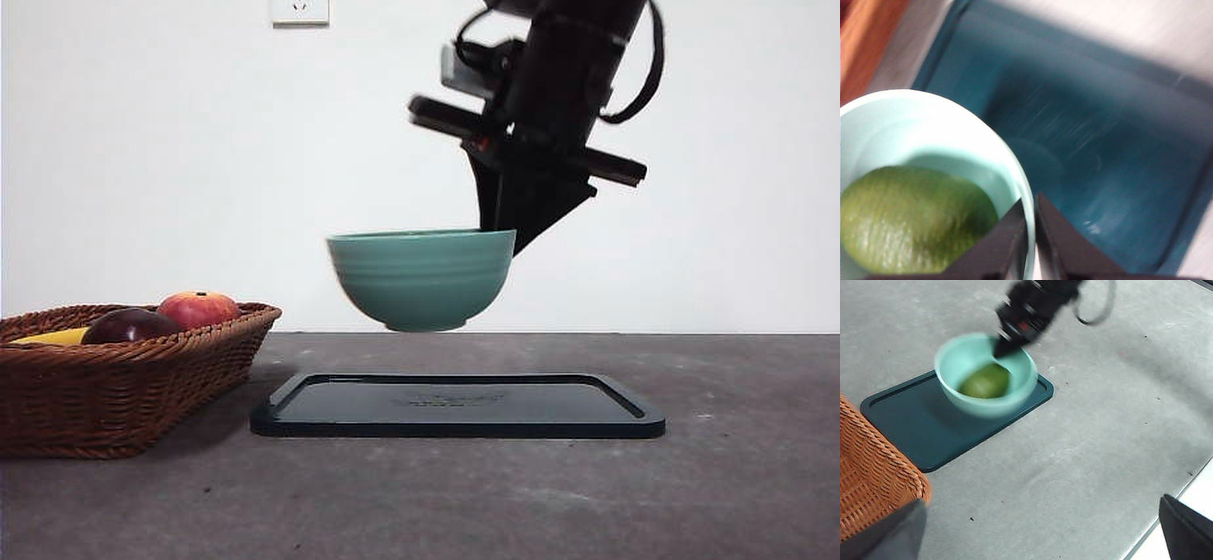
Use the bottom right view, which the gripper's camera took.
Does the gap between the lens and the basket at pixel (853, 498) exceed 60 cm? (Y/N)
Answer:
N
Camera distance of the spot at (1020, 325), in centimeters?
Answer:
It's roughly 48.1 cm from the lens.
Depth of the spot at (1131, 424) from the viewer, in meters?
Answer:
Roughly 0.578 m from the viewpoint.
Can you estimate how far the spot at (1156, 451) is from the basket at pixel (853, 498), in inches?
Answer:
Approximately 16.3 in.
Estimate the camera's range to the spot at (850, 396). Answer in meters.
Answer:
About 0.548 m from the camera.
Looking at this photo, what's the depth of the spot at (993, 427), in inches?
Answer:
Its depth is about 21.0 in.
